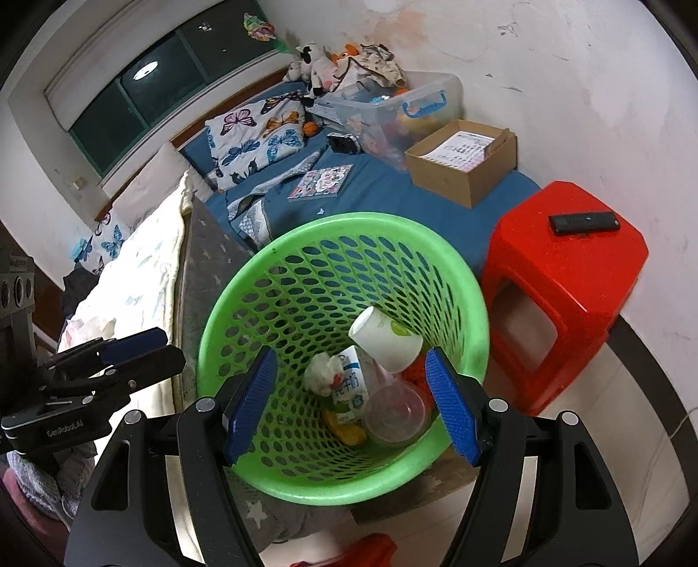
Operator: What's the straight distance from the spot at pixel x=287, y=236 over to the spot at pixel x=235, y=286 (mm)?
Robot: 82
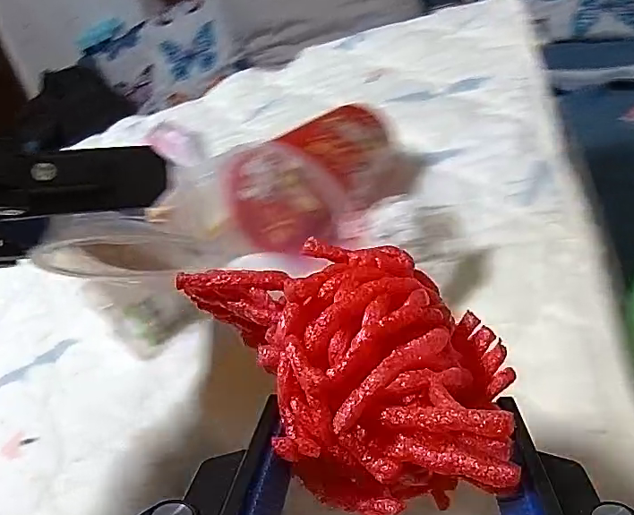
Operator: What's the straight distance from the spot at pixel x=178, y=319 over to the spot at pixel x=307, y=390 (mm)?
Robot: 243
